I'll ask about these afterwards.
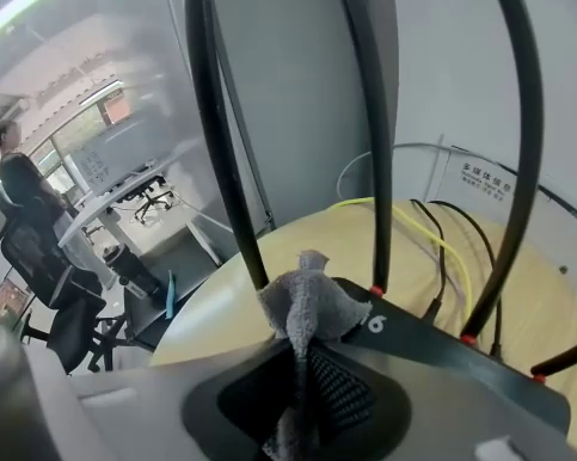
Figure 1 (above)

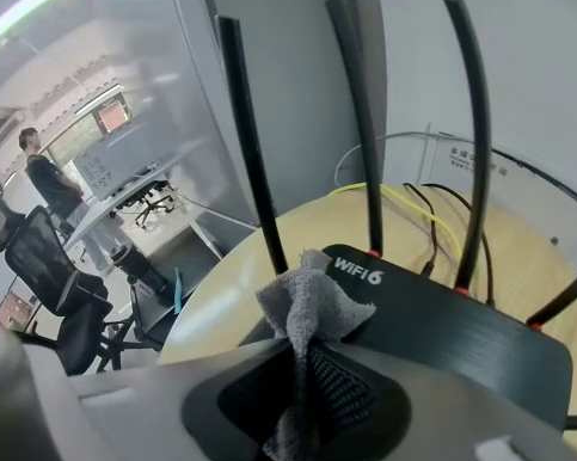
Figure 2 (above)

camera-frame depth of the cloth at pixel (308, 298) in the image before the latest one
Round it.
Looking through the camera, the cloth at pixel (308, 298) in the image before the latest one is about 10 centimetres away.
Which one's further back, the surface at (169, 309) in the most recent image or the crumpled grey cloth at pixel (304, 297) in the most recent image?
Of the surface at (169, 309) in the most recent image and the crumpled grey cloth at pixel (304, 297) in the most recent image, the one sitting further away is the surface at (169, 309) in the most recent image.
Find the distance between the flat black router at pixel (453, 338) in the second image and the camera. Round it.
Judging by eye, the flat black router at pixel (453, 338) in the second image is 8 centimetres from the camera.
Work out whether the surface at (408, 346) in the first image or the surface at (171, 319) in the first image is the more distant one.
As for the surface at (408, 346) in the first image and the surface at (171, 319) in the first image, the farther away is the surface at (171, 319) in the first image.
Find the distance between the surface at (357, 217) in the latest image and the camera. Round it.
Judging by eye, the surface at (357, 217) in the latest image is 25 centimetres from the camera.
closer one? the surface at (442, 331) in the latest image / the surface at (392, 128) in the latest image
Of the two, the surface at (442, 331) in the latest image and the surface at (392, 128) in the latest image, the one nearest the camera is the surface at (442, 331) in the latest image.
